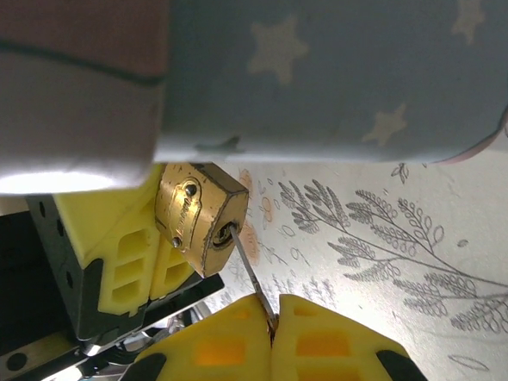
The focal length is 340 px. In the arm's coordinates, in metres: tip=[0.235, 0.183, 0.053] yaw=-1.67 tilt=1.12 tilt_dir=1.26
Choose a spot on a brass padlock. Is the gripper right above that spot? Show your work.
Brass padlock: at (200, 213)
Spot straight below the gripper: (383, 275)
Offset right in the image ≈ -0.013 m
Offset up in the image ≈ 0.028 m
Image right, in the arm's axes = (cos(yaw), sin(yaw)) = (cos(-1.67), sin(-1.67)) = (-0.099, -0.995)
Image up, in the arm's axes = (-sin(yaw), cos(yaw)) = (0.995, -0.099)
Move = offset right · image right + offset up · image up = -0.013 · (-0.099, -0.995) + 0.028 · (0.995, -0.099) = (0.029, 0.010) m
New position = tip + move = (0.235, 0.183) + (0.029, 0.010) = (0.264, 0.193) m
Distance to move = √(0.029² + 0.010²) = 0.031 m
Lined up (within 0.02 m)? 0.031 ≥ 0.02, so no
